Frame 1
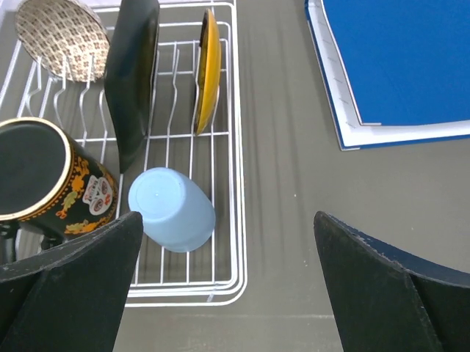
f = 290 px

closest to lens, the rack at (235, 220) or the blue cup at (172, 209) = blue cup
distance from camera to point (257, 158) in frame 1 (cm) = 39.8
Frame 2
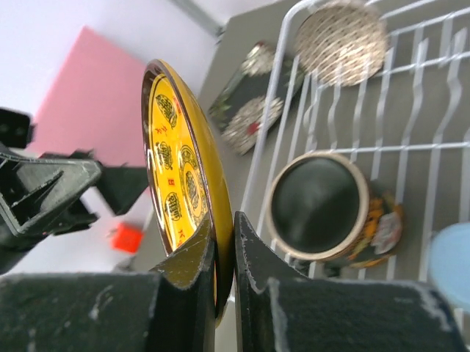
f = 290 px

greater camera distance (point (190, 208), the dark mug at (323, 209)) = dark mug at (323, 209)
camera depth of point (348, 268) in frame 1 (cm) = 10.7
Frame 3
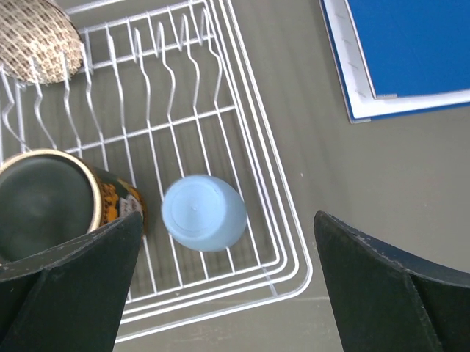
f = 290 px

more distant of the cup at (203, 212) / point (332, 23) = point (332, 23)
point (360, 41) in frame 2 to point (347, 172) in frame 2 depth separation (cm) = 11.0
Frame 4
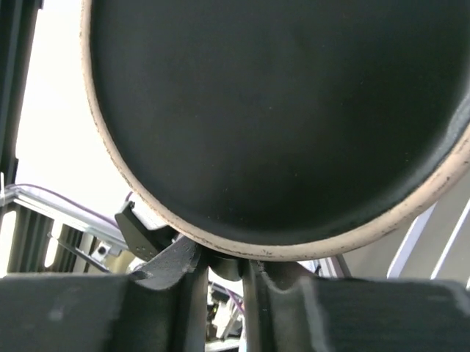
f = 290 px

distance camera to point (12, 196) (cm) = 86.3
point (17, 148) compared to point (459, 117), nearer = point (459, 117)
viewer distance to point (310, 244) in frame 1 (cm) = 35.4
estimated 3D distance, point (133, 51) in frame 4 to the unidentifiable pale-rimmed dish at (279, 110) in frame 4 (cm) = 5.1
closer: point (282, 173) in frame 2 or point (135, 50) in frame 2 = point (282, 173) in frame 2
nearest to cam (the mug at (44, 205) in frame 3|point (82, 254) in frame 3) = point (82, 254) in frame 3
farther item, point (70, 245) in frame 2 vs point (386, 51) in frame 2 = point (70, 245) in frame 2
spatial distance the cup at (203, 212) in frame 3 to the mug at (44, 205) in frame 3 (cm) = 12.8
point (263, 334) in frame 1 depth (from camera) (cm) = 32.1
